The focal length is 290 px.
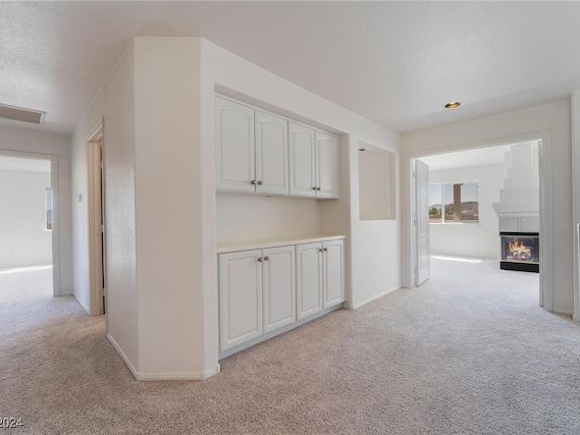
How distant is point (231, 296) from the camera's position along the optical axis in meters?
2.28

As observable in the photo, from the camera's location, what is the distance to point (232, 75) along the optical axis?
7.36 ft

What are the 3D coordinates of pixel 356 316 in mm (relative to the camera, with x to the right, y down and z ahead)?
(749, 1117, 3223)

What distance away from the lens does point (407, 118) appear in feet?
12.4

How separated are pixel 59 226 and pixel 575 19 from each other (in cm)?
595

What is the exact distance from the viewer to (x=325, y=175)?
132 inches

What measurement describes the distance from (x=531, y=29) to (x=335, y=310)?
3.05m

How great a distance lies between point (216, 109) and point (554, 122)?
12.5 ft

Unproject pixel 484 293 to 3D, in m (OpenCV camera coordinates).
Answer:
(2.80, 1.10, 4.09)

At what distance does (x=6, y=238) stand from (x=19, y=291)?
142 inches

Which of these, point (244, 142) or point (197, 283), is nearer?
point (197, 283)

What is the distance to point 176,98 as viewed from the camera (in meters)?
2.00

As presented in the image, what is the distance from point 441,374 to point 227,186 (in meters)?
2.13

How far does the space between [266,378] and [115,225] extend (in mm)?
1684

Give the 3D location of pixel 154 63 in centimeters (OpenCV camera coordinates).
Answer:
(-94, -107, 198)

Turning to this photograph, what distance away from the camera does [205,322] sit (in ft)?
6.64

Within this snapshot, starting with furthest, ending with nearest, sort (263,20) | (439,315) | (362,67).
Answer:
(439,315), (362,67), (263,20)

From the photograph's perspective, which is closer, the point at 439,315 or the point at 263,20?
the point at 263,20

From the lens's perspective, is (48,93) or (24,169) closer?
(48,93)

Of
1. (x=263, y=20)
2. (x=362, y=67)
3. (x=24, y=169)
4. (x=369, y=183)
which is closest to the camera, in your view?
(x=263, y=20)

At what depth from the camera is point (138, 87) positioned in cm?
197

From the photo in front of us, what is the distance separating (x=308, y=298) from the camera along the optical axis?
117 inches

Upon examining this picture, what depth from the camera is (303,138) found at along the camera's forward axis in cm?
308
